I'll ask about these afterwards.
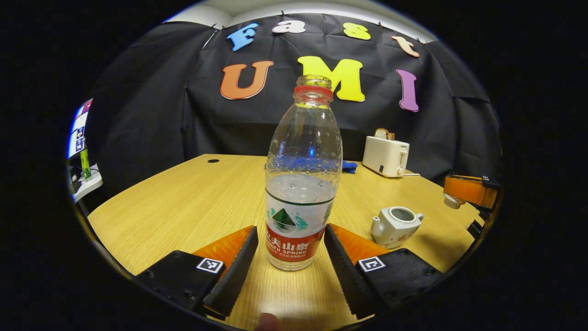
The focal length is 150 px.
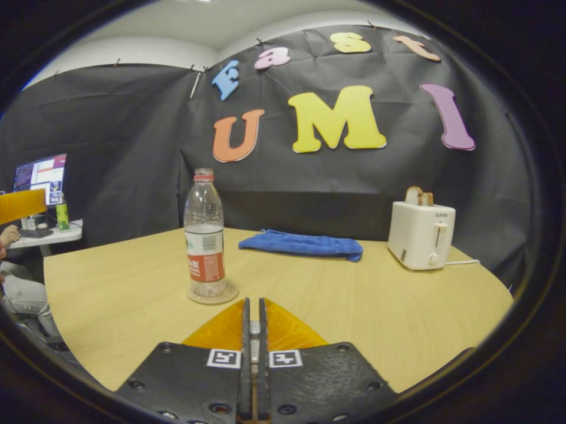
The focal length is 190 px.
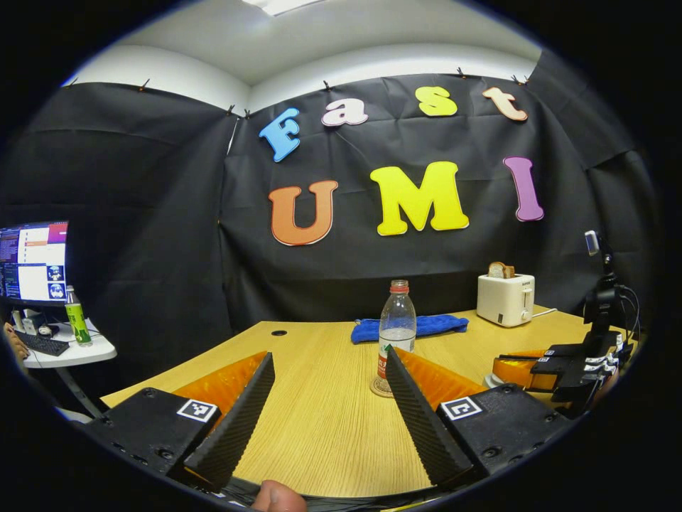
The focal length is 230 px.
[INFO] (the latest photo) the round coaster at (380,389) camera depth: 32cm
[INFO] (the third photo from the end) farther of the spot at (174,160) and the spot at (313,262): the spot at (174,160)
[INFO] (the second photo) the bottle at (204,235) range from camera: 24cm
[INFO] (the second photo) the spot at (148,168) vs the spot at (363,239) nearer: the spot at (363,239)
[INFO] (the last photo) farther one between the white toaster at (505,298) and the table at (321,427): the white toaster
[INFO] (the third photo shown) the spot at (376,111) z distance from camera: 82cm
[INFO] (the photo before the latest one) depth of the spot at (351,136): 58cm
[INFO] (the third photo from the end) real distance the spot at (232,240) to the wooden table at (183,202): 22cm
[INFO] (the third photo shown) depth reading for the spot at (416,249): 74cm
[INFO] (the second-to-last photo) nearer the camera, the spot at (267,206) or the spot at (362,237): the spot at (362,237)
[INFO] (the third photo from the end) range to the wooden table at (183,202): 24cm
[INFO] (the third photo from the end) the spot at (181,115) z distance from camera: 63cm
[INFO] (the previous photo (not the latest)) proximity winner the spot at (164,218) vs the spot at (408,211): the spot at (408,211)
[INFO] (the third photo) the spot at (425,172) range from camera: 76cm
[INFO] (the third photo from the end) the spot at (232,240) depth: 11cm
